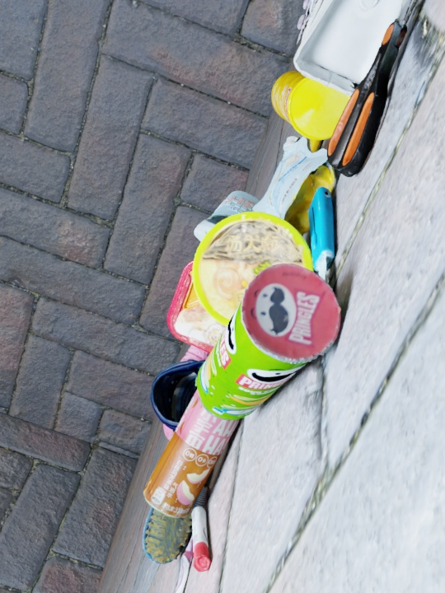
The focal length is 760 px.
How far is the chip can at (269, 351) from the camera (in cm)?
62.7
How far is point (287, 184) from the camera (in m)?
0.834
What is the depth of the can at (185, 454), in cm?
83.6
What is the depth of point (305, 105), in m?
0.888
